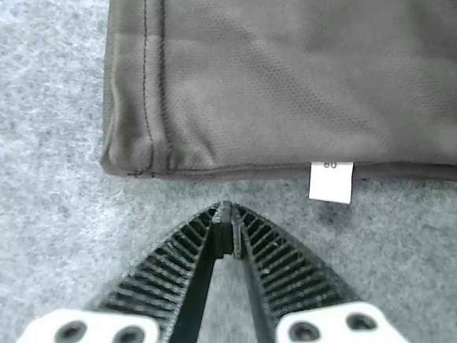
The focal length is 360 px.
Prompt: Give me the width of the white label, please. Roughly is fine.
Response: 14 mm.

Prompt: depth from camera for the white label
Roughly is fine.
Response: 124 mm.

